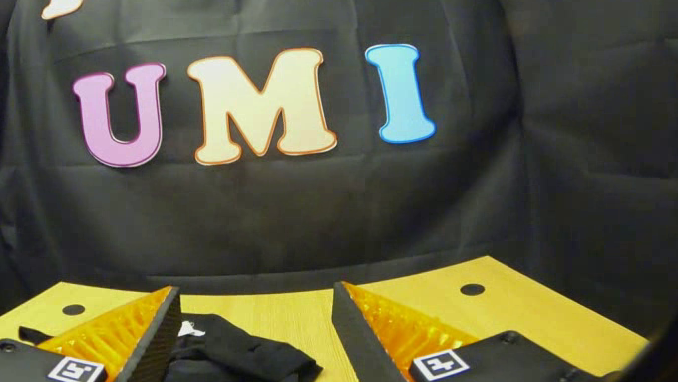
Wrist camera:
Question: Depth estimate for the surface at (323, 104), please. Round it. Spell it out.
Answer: Thirty-two inches

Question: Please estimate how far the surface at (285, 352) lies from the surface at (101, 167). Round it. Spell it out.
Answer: Twenty-eight inches

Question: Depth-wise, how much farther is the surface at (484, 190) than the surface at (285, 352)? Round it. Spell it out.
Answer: Twenty inches

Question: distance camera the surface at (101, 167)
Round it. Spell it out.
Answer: Twenty-eight inches

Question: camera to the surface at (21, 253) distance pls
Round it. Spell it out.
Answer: Twenty-six inches

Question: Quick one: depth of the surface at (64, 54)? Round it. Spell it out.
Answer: Twenty-five inches

